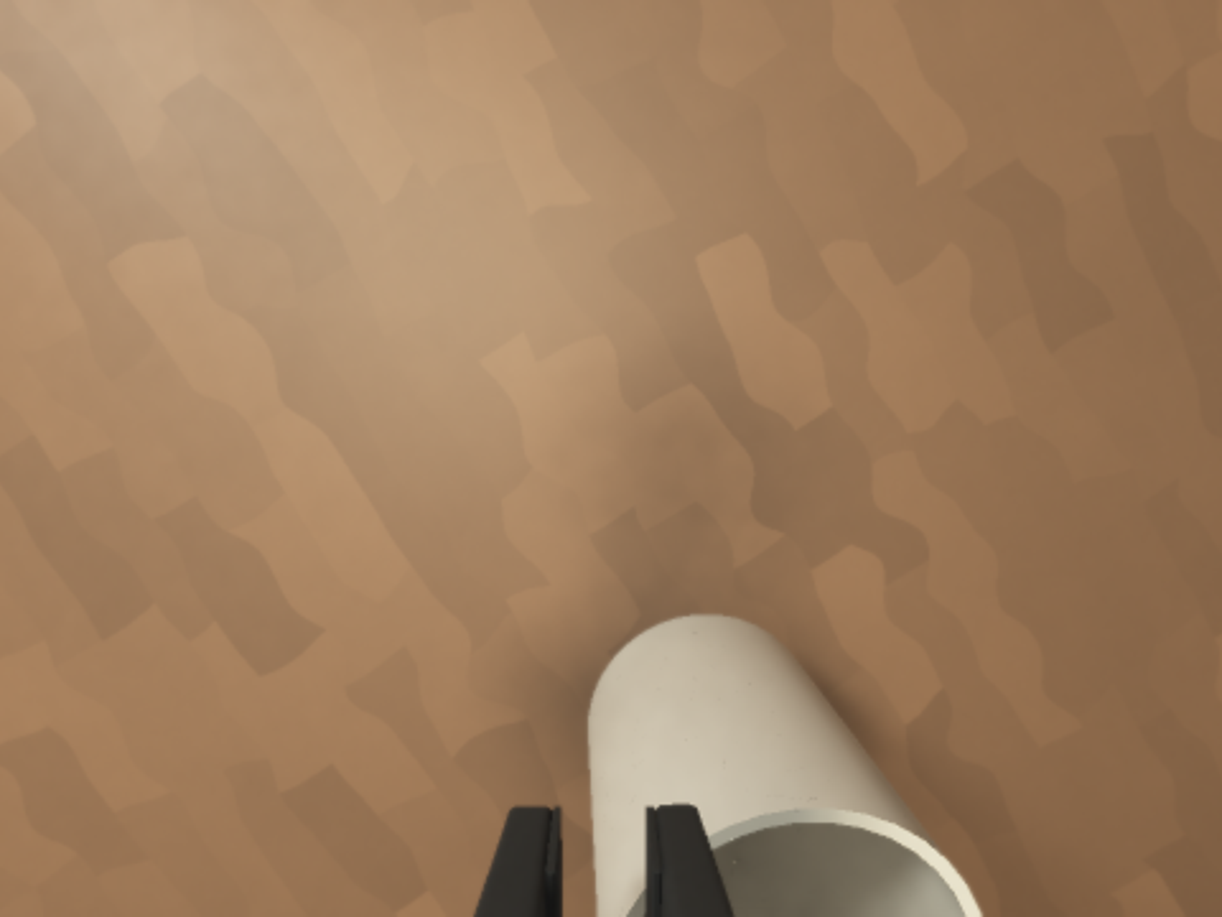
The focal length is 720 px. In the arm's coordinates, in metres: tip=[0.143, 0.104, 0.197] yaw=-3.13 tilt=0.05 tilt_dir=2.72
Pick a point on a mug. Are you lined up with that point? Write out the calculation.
Mug: at (747, 773)
Where the gripper would land: (586, 610)
Gap right in the picture: about 0.033 m
Gap up in the picture: about -0.003 m
Picture right, in the arm's axes = (cos(yaw), sin(yaw)) = (cos(-3.13), sin(-3.13)) = (-1.000, -0.012)
Picture up, in the arm's axes = (-sin(yaw), cos(yaw)) = (0.012, -1.000)
Move = gap right * picture right + gap up * picture up = 0.033 * (-1.000, -0.012) + (-0.003) * (0.012, -1.000) = (-0.033, 0.003) m
Goal = tip + move = (0.143, 0.104) + (-0.033, 0.003) = (0.110, 0.107) m
Distance to move = sqrt((-0.033)^2 + 0.003^2) = 0.033 m
Lined up (within 0.02 m)? 0.033 >= 0.02, so no
